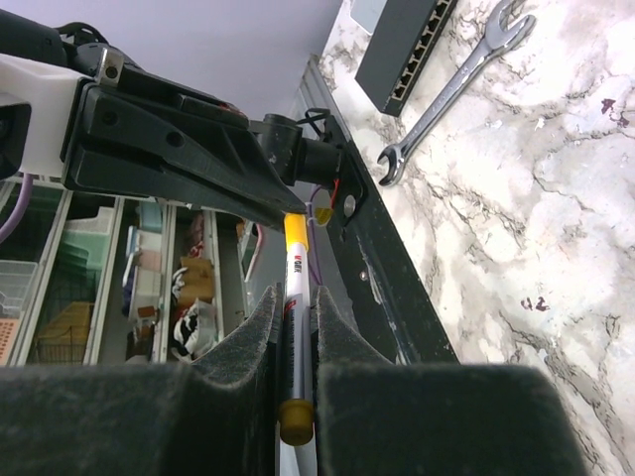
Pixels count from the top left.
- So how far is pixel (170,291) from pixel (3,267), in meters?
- About 0.822 m, straight-line.
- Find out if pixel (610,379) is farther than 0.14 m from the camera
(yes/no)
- Yes
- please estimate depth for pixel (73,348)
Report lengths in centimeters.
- The camera is 187.8 cm from pixel (73,348).
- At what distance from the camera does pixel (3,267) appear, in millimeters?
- Pixel (3,267) sits about 1976 mm away.
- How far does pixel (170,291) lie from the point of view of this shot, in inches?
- Depth: 87.3 in.
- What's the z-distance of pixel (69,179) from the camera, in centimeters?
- That's 20.9 cm.
